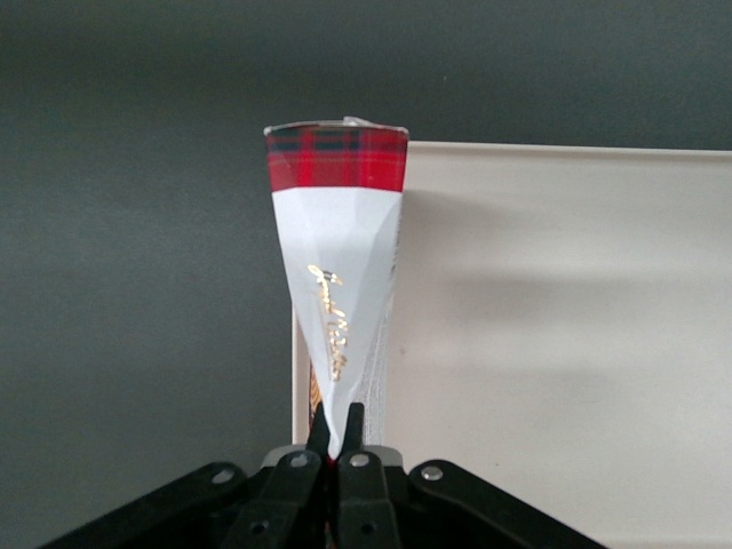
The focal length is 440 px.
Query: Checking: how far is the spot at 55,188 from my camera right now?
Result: Roughly 27.2 centimeters from the viewpoint.
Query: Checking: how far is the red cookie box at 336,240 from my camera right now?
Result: Roughly 13.1 centimeters from the viewpoint.
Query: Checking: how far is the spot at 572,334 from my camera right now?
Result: Roughly 28.7 centimeters from the viewpoint.
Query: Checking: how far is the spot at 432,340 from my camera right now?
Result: Roughly 28.6 centimeters from the viewpoint.
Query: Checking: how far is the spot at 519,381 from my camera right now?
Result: Roughly 29.0 centimeters from the viewpoint.
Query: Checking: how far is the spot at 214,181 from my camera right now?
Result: Roughly 27.4 centimeters from the viewpoint.
